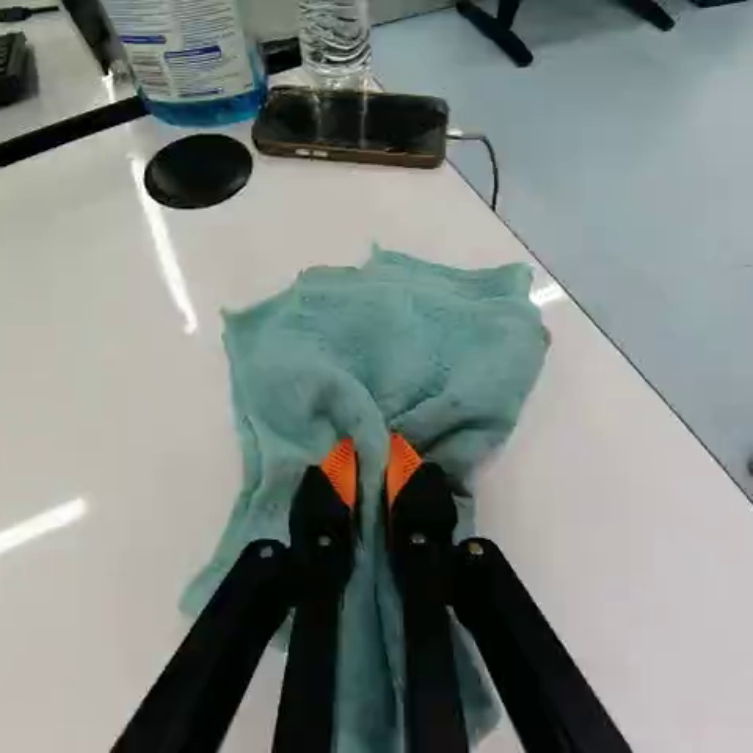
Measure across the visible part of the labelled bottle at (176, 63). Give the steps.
True span: about 10.2 cm
Edges: (129, 63), (261, 63)
Span in pixels = 261 - 129 = 132 px
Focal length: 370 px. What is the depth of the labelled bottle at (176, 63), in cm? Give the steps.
Depth = focal length * true span / span in pixels = 370 * 10.2 / 132 = 28.6 cm
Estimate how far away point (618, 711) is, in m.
0.167
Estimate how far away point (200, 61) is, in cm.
28.6
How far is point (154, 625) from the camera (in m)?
0.183
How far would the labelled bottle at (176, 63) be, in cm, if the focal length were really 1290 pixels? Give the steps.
Depth = focal length * true span / span in pixels = 1290 * 10.2 / 132 = 99.7 cm
